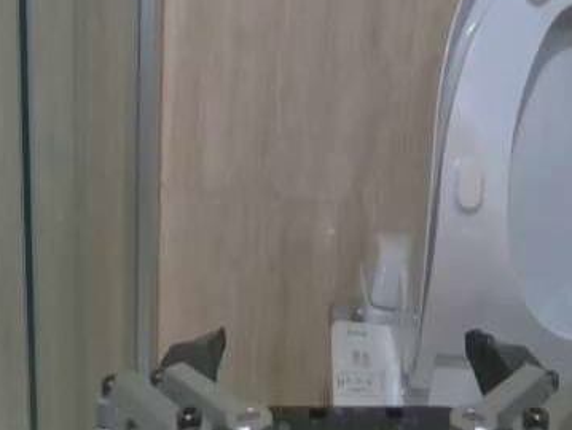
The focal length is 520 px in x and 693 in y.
| nearest pick (the surface at (128, 77), the surface at (509, 23)) | The surface at (509, 23) |
| nearest pick (the surface at (475, 112), the surface at (362, 357)) | The surface at (475, 112) |
| camera-to-surface at (147, 269) distance | 94 cm |
| measured distance the surface at (265, 185) to the surface at (128, 77) | 27 cm |
